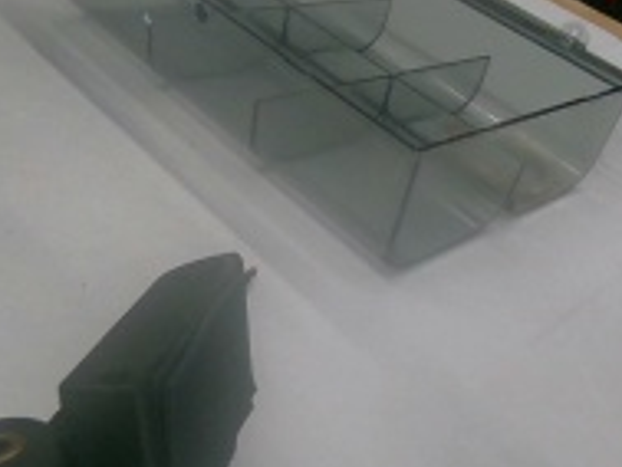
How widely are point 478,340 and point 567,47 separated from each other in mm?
137

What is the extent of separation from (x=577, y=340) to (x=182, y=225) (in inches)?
4.68

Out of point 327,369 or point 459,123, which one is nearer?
point 327,369

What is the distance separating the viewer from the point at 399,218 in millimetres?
197

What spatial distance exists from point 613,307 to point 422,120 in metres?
0.105

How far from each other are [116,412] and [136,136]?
0.605 feet

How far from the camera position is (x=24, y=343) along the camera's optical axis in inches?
6.61

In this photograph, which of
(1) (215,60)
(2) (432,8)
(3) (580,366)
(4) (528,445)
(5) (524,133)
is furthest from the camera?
(2) (432,8)

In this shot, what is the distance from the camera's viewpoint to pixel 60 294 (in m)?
0.182

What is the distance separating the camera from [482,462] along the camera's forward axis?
0.161m

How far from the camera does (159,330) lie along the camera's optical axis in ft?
0.262

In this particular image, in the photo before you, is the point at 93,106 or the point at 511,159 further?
the point at 93,106

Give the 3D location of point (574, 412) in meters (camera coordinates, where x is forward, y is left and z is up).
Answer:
(0.177, -0.069, -0.047)

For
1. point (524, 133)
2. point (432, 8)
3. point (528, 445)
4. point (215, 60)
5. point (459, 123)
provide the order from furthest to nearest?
point (432, 8)
point (459, 123)
point (215, 60)
point (524, 133)
point (528, 445)

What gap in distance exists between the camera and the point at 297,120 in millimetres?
217

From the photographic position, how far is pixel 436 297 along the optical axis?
0.205 metres

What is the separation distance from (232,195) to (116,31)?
10.0 centimetres

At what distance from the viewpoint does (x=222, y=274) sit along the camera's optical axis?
3.73 inches

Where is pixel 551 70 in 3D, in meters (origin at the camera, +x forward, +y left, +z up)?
(0.276, -0.095, 0.064)

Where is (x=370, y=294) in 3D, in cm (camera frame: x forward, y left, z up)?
(20.1, -1.7, -1.7)

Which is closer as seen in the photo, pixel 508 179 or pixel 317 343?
pixel 317 343

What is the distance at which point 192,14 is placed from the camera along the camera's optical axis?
0.783 ft

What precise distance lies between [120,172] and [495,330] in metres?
0.121
